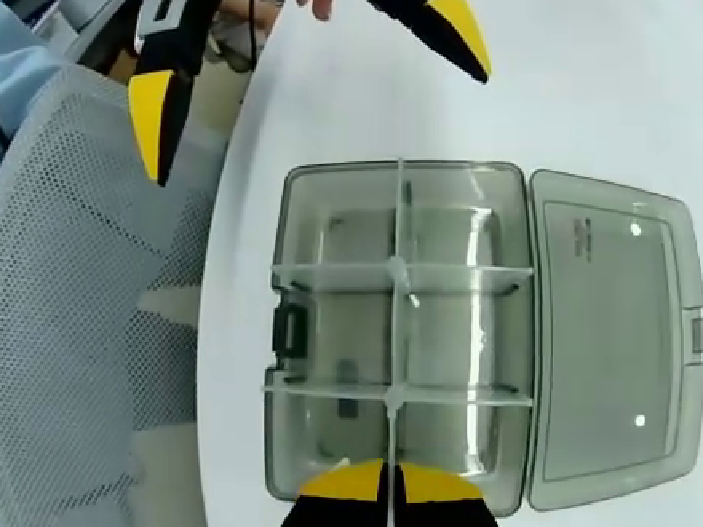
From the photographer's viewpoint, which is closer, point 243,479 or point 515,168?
point 515,168

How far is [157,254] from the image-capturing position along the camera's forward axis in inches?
8.86

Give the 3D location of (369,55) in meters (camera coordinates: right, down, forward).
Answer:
(0.010, -0.174, 0.242)

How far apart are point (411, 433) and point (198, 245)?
0.207 m

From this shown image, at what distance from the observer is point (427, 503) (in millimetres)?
69

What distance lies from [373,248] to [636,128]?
0.226 meters

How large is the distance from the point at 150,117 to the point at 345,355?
0.152 meters

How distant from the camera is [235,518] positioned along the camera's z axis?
16.9 centimetres

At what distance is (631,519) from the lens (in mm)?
107

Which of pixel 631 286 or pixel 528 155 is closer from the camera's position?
pixel 631 286

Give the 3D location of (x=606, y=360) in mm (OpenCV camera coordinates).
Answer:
(123, 43, 125)

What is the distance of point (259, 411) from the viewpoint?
0.185 metres

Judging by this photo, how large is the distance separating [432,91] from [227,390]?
24.5 centimetres

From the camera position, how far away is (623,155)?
173mm

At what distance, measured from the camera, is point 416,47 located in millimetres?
235

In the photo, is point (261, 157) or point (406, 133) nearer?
point (406, 133)

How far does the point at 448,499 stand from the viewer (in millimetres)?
70
